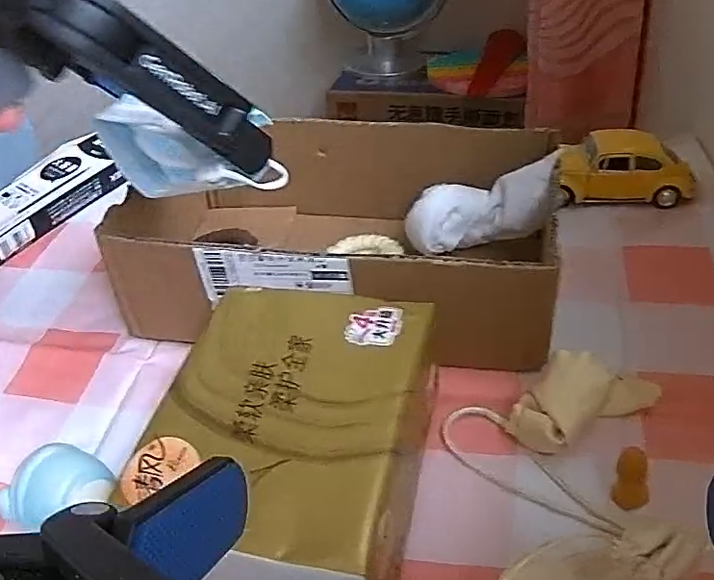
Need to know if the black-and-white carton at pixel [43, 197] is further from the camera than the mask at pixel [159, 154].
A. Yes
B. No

A.

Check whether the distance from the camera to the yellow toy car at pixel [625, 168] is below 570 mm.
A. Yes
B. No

A.

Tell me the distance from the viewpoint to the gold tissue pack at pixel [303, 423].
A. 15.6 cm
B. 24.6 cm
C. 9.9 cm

B.

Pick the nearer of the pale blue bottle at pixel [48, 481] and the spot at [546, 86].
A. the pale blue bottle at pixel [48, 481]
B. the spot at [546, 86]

A.

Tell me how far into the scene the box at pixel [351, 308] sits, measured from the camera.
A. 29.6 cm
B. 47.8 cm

A.

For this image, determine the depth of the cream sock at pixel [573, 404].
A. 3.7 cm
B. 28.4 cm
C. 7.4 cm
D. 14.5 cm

B.

